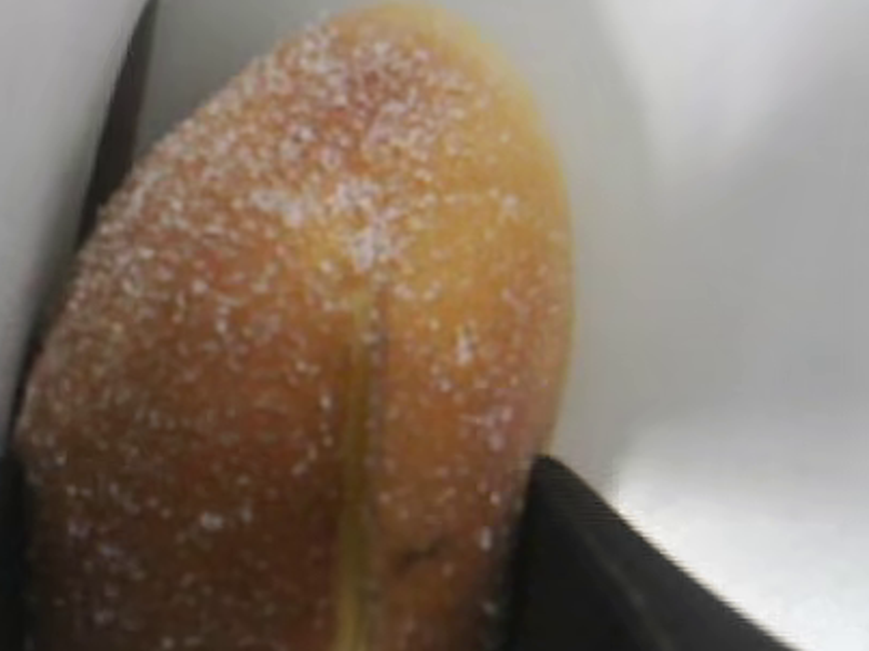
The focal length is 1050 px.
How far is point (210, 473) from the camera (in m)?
0.10
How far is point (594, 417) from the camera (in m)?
0.14
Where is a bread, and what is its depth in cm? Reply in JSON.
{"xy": [296, 442], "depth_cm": 10.1}
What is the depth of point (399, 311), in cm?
10.1
